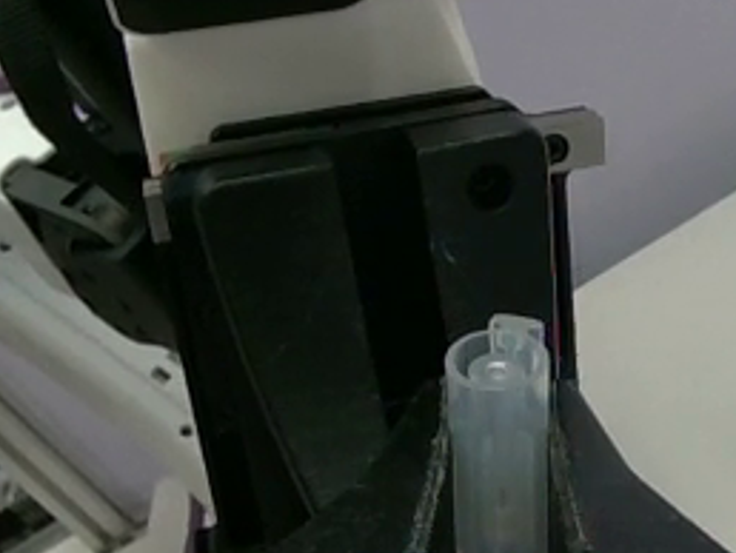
depth reading for point (x=631, y=27) (centimetres) = 71.4
distance camera to point (x=480, y=394) (centimetres) = 12.2
point (x=480, y=18) depth estimate (centimetres) = 70.7
spatial distance point (x=480, y=394) to point (x=229, y=277) (centimetres) = 6.2
point (x=606, y=275) vs point (x=229, y=277) nearer = point (x=229, y=277)
point (x=492, y=220) camera range (centimetres) = 17.6
